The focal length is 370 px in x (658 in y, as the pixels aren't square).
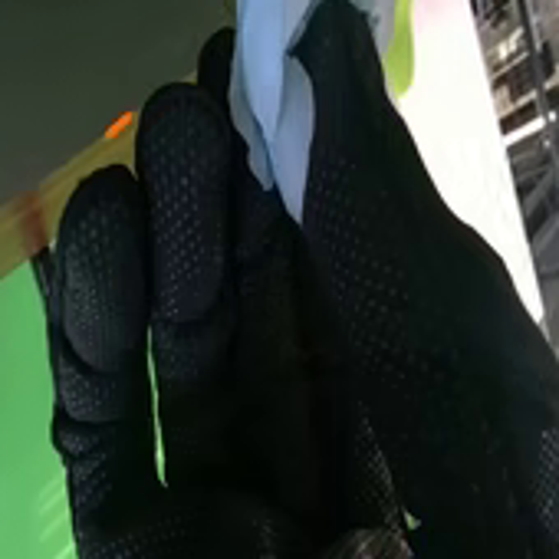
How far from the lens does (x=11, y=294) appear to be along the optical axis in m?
1.010

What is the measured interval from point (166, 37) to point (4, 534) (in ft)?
3.710

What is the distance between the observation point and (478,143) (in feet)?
8.711

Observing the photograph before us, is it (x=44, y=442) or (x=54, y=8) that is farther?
(x=44, y=442)

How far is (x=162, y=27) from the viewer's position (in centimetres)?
24.5

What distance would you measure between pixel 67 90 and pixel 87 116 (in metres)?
0.034

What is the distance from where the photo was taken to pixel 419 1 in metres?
2.505

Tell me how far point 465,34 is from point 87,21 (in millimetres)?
3015

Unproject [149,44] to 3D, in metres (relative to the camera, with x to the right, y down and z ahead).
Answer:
(-0.089, -0.090, 0.247)

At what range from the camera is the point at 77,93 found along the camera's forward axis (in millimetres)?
231

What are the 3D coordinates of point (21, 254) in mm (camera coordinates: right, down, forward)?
(-259, -14, 352)

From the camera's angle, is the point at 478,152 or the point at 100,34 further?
the point at 478,152

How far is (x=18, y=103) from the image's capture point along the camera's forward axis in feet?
0.658

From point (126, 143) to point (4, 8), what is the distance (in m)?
0.178

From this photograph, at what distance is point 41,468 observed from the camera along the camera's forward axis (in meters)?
1.029

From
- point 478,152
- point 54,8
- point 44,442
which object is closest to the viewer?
point 54,8

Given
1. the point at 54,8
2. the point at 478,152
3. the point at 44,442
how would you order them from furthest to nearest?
the point at 478,152 > the point at 44,442 > the point at 54,8

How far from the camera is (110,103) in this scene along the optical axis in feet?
0.869

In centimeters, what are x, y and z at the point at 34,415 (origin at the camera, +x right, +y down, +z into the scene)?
(-71.6, 22.4, 102.6)

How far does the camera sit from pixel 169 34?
0.840 feet

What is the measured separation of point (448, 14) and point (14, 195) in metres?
2.908

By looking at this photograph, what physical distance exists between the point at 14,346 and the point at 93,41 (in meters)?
1.055
